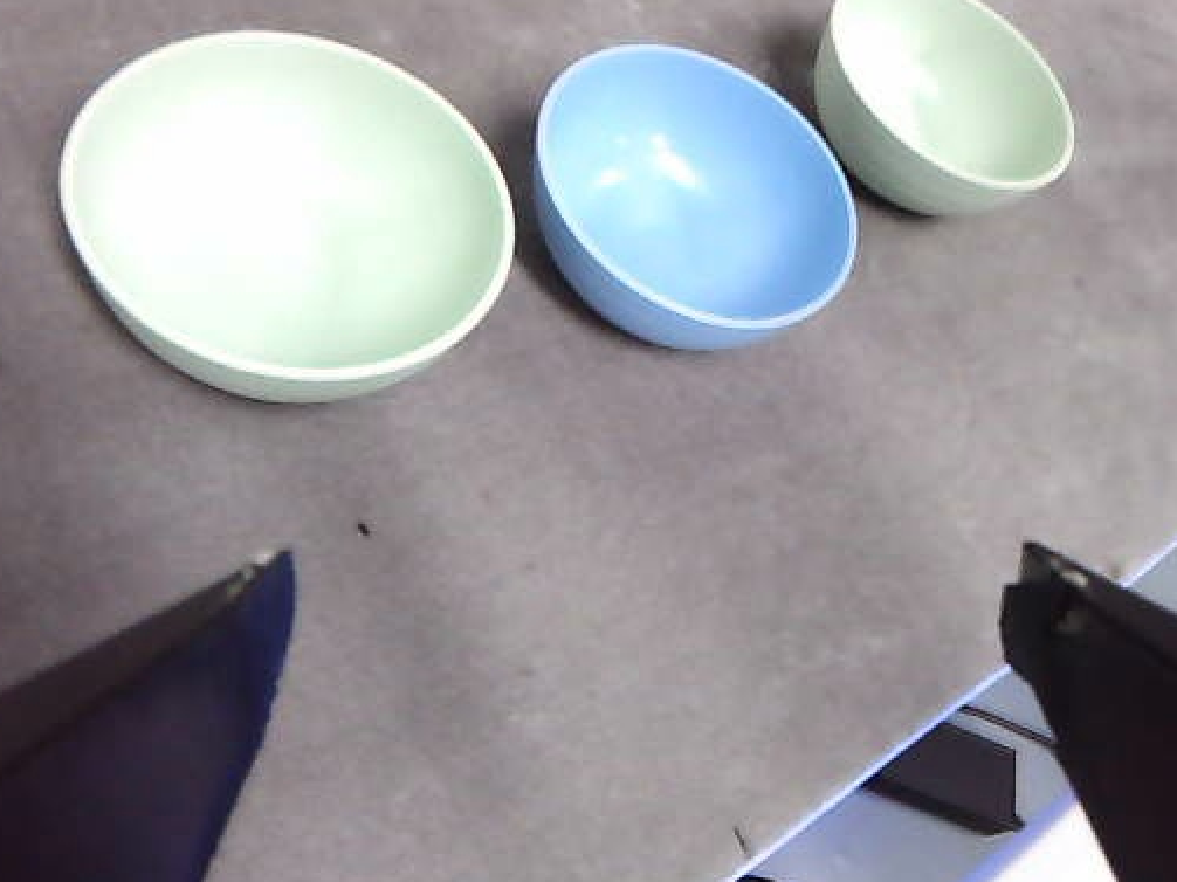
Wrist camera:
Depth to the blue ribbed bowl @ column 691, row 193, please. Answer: The range from the camera to the blue ribbed bowl @ column 691, row 193 is 47 cm.
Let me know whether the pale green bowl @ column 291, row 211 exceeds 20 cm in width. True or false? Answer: false
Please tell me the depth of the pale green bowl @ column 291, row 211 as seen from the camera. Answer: The pale green bowl @ column 291, row 211 sits 39 cm from the camera.
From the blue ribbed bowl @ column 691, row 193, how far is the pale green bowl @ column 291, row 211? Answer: The blue ribbed bowl @ column 691, row 193 and the pale green bowl @ column 291, row 211 are 17 cm apart.
